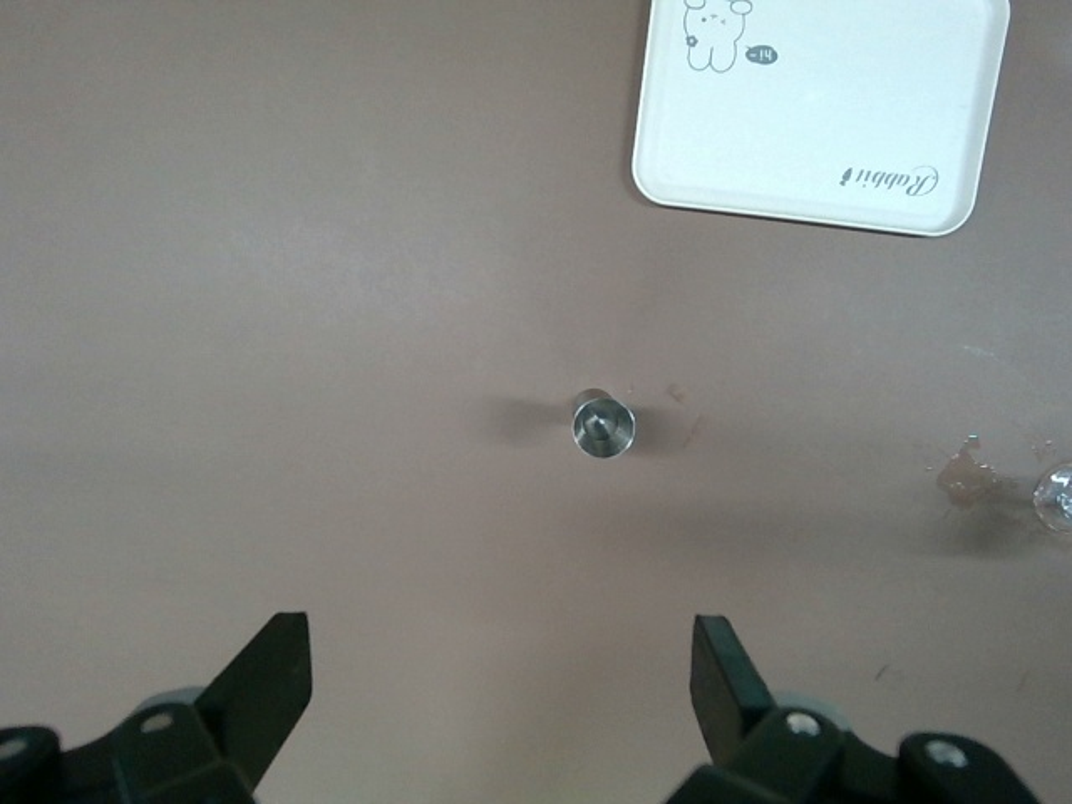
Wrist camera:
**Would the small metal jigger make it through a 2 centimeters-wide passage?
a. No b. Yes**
a.

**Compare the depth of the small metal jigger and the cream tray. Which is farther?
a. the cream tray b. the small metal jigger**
a.

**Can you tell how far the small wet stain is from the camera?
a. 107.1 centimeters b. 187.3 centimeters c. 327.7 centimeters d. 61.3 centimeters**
d.

